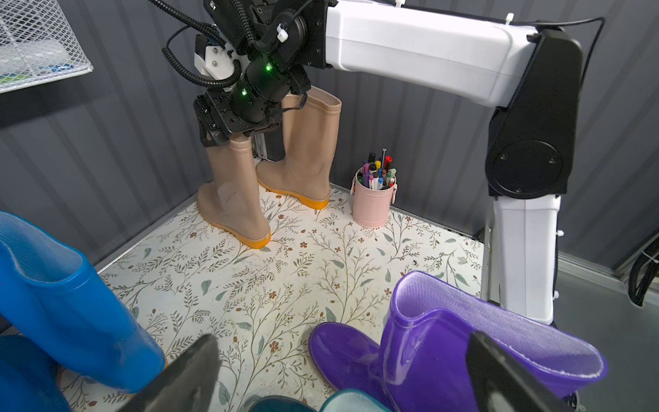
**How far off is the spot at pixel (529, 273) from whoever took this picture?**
~0.281 meters.

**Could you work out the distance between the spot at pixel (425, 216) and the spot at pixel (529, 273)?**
~0.459 meters.

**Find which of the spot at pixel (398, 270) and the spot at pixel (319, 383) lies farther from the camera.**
The spot at pixel (398, 270).

